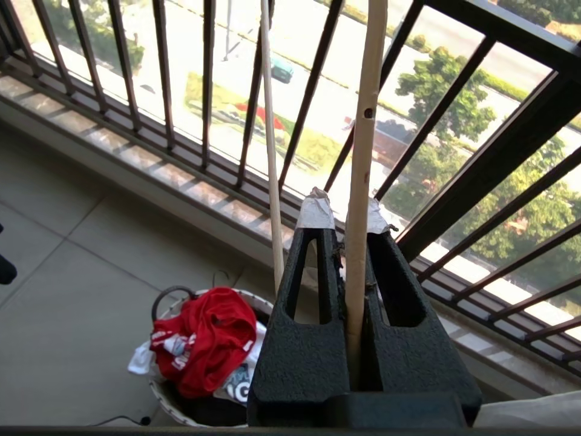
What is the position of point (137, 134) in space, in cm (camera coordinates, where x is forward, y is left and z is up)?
(127.0, 48.7, 26.6)

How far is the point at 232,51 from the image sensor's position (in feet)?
2.903

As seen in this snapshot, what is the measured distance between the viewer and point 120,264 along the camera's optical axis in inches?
54.60

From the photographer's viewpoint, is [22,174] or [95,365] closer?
[95,365]

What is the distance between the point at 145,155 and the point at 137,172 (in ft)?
0.207

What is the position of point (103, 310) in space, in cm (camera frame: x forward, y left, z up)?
(131.5, 61.3, -30.6)

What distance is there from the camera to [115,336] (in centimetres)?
128.6

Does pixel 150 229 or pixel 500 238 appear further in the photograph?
pixel 150 229

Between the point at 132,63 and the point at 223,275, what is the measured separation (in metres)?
0.734

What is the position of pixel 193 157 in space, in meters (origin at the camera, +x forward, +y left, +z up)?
(1.258, 0.306, 0.190)

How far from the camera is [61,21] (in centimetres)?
110.8

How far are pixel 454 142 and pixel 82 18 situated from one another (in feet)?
3.196

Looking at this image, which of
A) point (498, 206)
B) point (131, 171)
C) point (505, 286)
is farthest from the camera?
point (131, 171)

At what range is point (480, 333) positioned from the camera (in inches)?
46.17

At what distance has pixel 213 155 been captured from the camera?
4.140 ft

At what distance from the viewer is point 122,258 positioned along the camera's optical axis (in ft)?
4.589

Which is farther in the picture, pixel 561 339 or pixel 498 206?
pixel 561 339

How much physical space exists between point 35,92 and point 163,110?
0.537m

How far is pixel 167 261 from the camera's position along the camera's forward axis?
1417 mm

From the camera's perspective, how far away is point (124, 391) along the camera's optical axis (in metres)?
1.221

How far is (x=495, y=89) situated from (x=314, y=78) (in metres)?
0.348

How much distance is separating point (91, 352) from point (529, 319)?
1352mm

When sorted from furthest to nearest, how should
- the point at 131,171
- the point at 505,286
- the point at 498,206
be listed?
the point at 131,171, the point at 505,286, the point at 498,206
